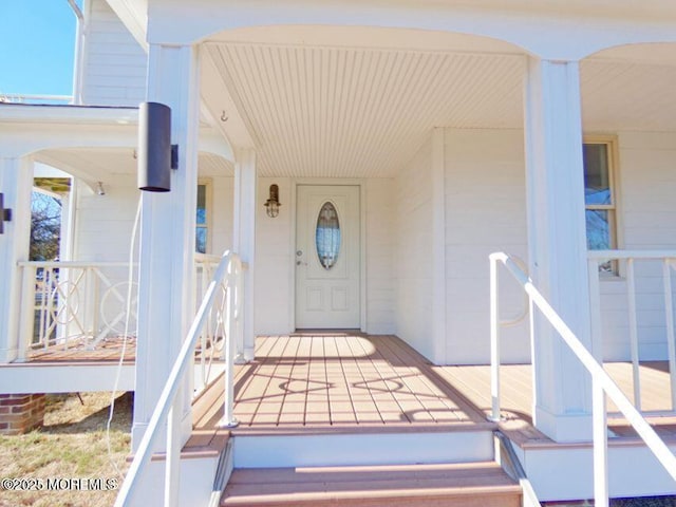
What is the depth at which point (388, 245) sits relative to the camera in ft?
18.4

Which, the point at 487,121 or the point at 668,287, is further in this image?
the point at 487,121

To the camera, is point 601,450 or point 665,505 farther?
point 665,505

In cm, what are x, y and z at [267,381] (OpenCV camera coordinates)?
(-55, 100, 302)

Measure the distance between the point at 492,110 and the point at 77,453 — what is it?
181 inches

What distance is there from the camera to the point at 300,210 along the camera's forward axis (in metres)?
5.67

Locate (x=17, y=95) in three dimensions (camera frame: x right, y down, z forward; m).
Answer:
(-4.17, -2.05, 5.02)

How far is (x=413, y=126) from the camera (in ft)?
12.2

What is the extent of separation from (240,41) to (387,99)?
1354 millimetres

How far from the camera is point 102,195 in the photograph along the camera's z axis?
16.9 ft

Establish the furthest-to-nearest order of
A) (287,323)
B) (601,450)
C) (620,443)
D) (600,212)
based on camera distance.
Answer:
(287,323), (600,212), (620,443), (601,450)

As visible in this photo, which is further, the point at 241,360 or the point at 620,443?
the point at 241,360

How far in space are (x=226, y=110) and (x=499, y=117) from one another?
2425mm

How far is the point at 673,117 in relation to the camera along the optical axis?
3.69 metres

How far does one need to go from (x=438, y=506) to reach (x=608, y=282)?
3107mm

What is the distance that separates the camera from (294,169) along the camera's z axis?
5.23 meters

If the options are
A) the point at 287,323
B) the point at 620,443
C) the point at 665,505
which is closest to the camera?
the point at 620,443

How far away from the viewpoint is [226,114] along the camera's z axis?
318cm

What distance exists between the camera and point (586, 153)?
3959mm

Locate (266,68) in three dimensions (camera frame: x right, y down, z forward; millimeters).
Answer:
(-492, -1280, 2664)

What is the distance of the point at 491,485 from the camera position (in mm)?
1841

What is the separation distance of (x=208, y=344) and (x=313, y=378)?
77.9 inches

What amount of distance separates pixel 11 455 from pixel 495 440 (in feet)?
12.4
